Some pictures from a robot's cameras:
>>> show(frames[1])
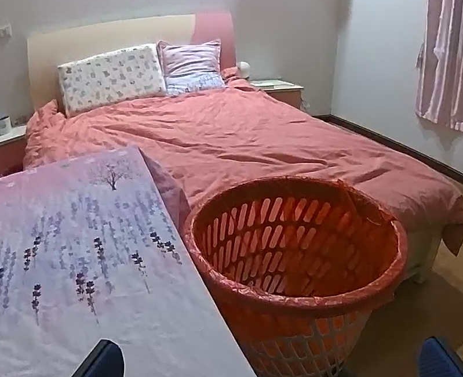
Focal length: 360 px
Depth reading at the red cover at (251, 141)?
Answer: The camera is separated from the red cover at (251, 141) by 1.44 m.
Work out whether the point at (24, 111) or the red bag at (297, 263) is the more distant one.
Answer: Ranking the point at (24, 111) and the red bag at (297, 263) by depth, the farther comes out as the point at (24, 111).
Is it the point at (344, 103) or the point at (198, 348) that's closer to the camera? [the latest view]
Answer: Between the point at (344, 103) and the point at (198, 348), the one that comes first in depth is the point at (198, 348).
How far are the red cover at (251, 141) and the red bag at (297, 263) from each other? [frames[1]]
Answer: The red bag at (297, 263) lies at a distance from the red cover at (251, 141) of about 0.92 m.
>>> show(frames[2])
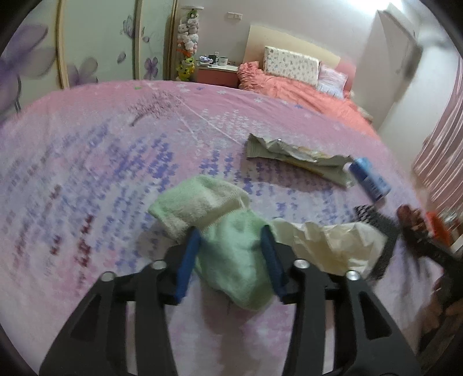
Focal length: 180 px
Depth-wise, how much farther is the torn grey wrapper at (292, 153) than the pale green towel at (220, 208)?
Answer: The torn grey wrapper at (292, 153) is more remote from the camera than the pale green towel at (220, 208) by 0.06 m.
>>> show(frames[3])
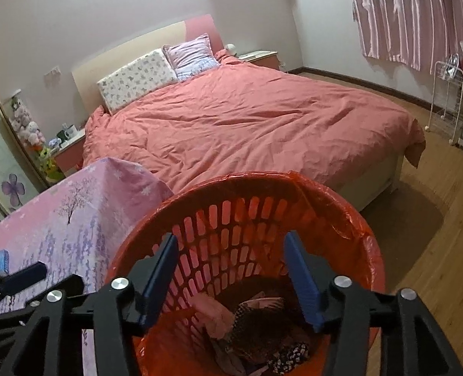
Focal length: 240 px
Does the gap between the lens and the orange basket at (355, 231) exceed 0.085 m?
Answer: Yes.
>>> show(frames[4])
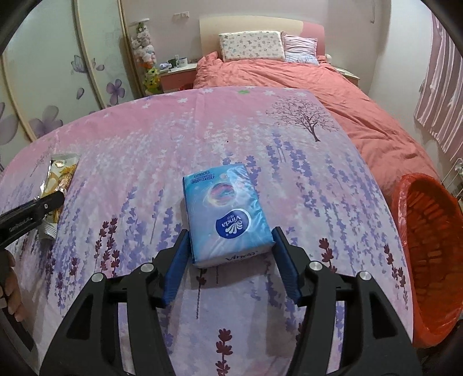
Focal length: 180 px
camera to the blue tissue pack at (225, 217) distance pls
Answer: In camera coordinates, the blue tissue pack at (225, 217) has a depth of 0.11 m.
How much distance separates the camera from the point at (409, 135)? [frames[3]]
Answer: Relative to the camera, the point at (409, 135) sits at a depth of 0.72 m.
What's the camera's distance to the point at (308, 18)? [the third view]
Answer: From the lens, the point at (308, 18) is about 2.06 m away.
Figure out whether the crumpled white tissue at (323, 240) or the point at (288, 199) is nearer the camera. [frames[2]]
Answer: Weighing the point at (288, 199) against the crumpled white tissue at (323, 240) for camera distance, the nearer is the crumpled white tissue at (323, 240).
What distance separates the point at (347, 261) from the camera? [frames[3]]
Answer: The camera sees the point at (347, 261) at a depth of 0.20 m.
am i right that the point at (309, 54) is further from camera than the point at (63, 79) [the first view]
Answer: Yes.
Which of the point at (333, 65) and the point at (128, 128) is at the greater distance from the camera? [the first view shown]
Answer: Measured from the camera, the farther of the point at (333, 65) and the point at (128, 128) is the point at (333, 65).
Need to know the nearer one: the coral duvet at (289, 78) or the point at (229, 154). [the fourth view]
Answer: For the coral duvet at (289, 78) versus the point at (229, 154), closer to the camera is the point at (229, 154).
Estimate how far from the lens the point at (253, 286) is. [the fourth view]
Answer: Seen from the camera, the point at (253, 286) lies at a depth of 0.10 m.
